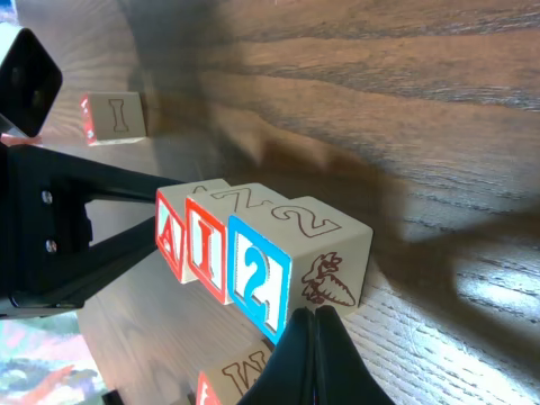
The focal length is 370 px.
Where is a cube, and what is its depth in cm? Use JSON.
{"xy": [298, 245], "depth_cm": 9.2}
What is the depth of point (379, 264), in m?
0.105
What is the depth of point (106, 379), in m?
0.616
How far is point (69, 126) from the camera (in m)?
0.451
